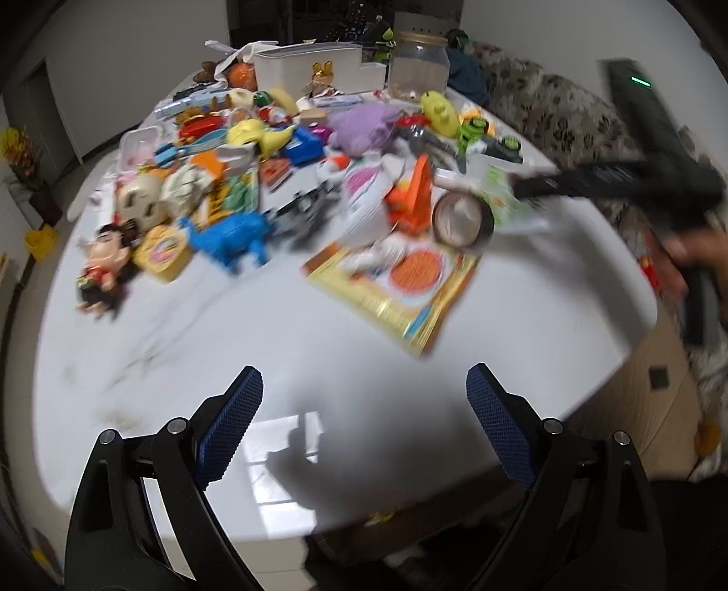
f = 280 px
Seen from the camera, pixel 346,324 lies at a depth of 19.3 cm.
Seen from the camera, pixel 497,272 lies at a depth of 22.6 cm.
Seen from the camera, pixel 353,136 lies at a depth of 26.3 cm.
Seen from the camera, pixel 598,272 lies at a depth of 23.7 cm.
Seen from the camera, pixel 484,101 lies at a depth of 124.3 cm.
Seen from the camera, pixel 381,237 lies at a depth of 20.3 cm.
